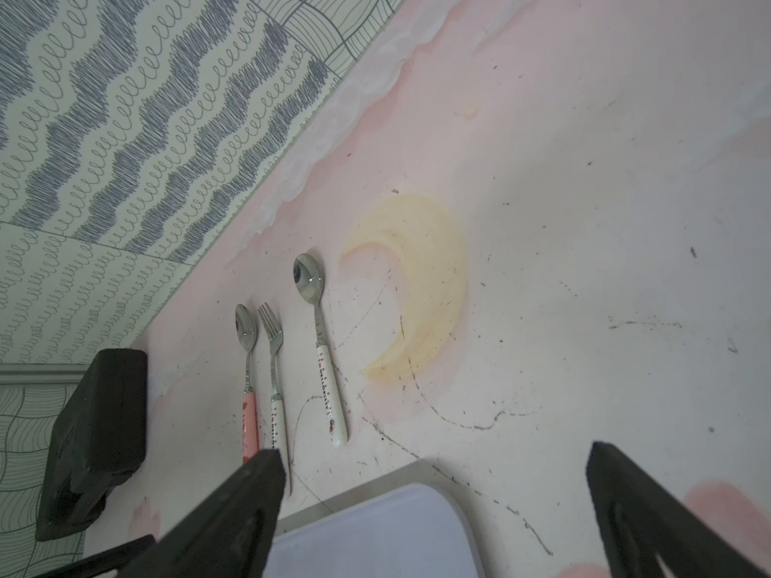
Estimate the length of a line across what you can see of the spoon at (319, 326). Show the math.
Real size ≈ 17.2 cm
Edge pixels: (303, 254), (346, 441)
Size in pixels = √((346 − 303)² + (441 − 254)²) = 192 px
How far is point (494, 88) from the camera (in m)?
0.27
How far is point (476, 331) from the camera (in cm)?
22.5
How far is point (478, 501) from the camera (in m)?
0.20
